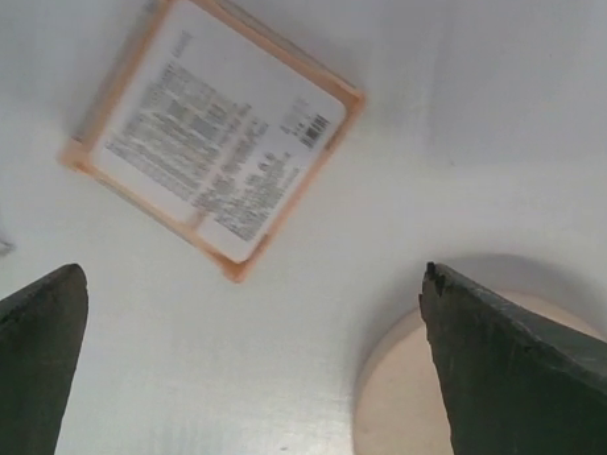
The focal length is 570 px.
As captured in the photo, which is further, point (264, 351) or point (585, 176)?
point (264, 351)

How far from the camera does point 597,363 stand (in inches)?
3.37

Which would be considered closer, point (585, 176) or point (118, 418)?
point (585, 176)

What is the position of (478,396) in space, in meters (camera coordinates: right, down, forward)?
(0.034, 0.033, 0.115)

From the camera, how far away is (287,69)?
0.537ft

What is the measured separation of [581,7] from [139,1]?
0.126m

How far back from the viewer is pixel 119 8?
16.5 cm

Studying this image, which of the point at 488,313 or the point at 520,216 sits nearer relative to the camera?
the point at 488,313

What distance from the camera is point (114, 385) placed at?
0.202 metres

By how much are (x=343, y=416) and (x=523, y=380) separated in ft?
0.368

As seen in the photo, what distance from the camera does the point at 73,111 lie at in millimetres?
176

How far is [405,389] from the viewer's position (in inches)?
7.10

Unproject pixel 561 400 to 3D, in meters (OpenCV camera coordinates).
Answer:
(0.037, 0.025, 0.085)

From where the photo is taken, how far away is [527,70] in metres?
0.165

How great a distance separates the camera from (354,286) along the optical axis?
0.610 feet

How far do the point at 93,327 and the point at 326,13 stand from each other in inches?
5.16

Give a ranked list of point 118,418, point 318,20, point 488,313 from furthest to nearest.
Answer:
point 118,418, point 318,20, point 488,313

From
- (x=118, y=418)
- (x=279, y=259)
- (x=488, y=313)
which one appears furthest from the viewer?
(x=118, y=418)

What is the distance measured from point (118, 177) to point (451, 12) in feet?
0.362

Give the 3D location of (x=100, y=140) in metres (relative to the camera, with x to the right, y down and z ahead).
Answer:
(-0.063, -0.027, 0.170)

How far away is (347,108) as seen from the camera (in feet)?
0.554

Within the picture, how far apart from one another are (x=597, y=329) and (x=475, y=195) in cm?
5.8

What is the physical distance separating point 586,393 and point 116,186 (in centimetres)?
14.2
